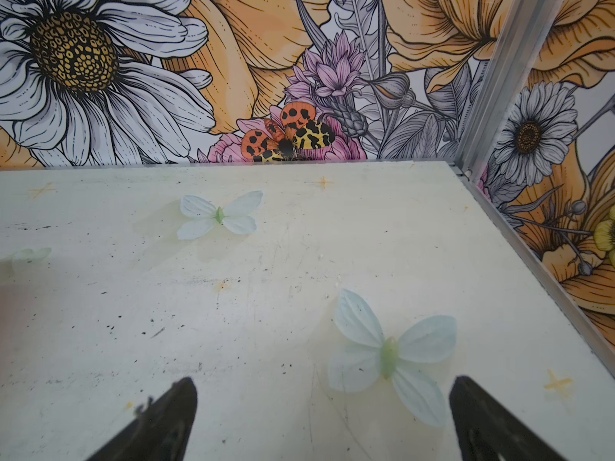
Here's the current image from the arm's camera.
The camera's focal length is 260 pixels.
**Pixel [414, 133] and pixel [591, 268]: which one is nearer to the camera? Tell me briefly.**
Pixel [591, 268], it seems.

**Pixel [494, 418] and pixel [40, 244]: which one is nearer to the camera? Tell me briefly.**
Pixel [494, 418], it seems.

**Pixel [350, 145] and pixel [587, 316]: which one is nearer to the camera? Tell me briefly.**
Pixel [587, 316], it seems.

